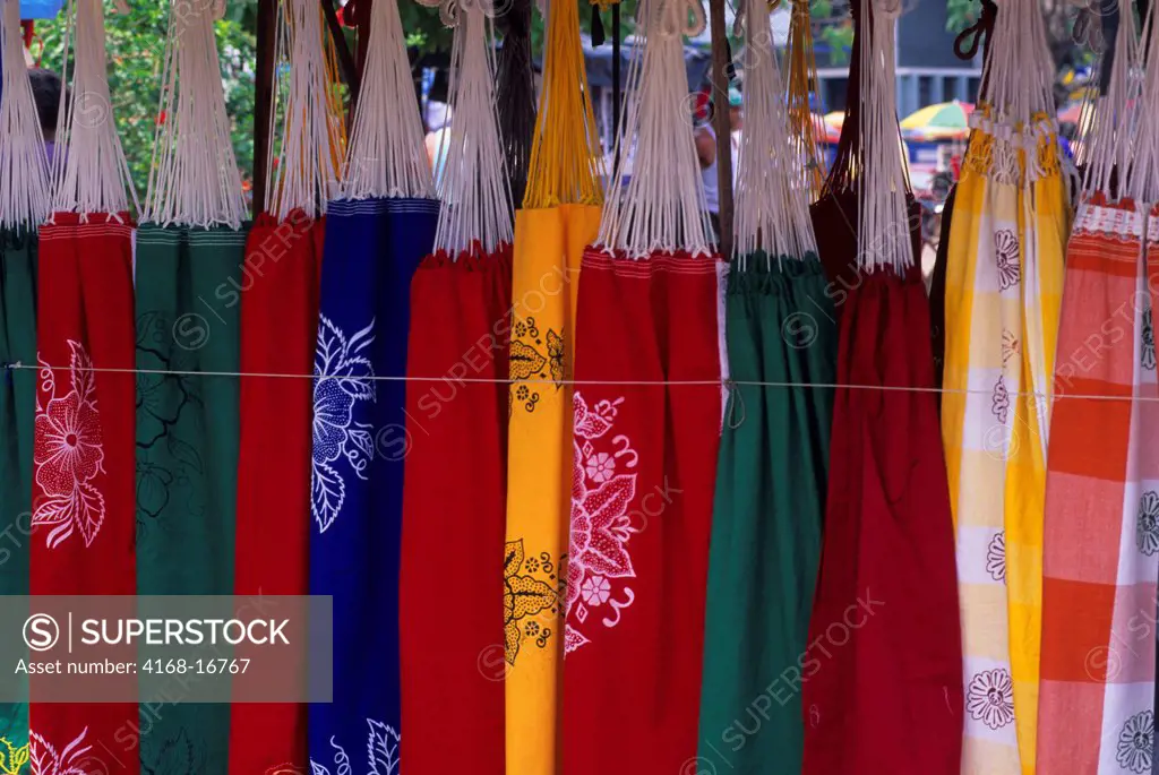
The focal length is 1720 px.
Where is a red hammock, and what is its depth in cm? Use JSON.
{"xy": [454, 516], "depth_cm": 382.2}
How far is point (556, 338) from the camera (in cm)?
379.2
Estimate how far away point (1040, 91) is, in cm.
363.5
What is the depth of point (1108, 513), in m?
3.532
